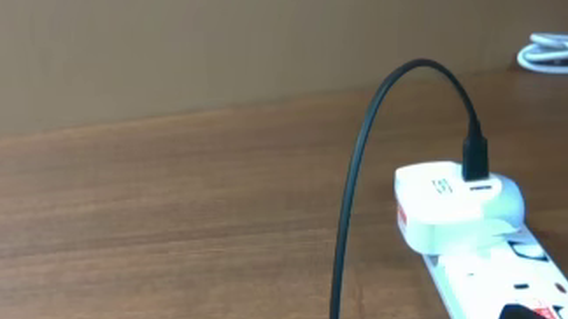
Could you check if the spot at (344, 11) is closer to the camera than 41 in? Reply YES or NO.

YES

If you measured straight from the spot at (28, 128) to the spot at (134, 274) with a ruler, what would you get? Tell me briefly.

Roughly 12.1 in in a straight line.

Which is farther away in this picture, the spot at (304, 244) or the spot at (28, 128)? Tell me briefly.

The spot at (28, 128), by depth.

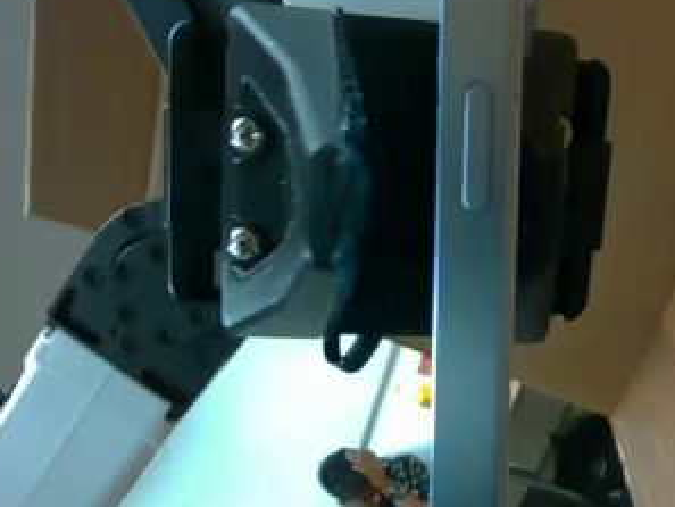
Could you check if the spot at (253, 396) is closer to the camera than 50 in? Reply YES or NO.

NO

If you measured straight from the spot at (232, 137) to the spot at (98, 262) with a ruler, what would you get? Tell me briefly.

Roughly 5.1 in in a straight line.

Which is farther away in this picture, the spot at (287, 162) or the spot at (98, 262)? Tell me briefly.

The spot at (98, 262), by depth.

